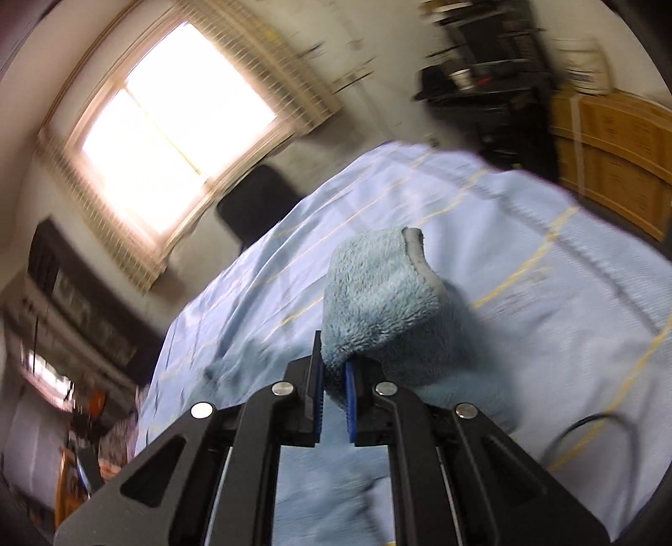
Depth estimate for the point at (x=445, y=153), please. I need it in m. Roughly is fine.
0.38 meters.

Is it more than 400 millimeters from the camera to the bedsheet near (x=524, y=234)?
No.

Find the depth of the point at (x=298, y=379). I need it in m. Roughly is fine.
0.09 meters.

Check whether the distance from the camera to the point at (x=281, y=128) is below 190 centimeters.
Yes.

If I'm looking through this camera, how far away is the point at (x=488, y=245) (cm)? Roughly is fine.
23 centimeters.

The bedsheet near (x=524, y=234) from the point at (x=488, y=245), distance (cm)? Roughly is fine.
4 centimeters.

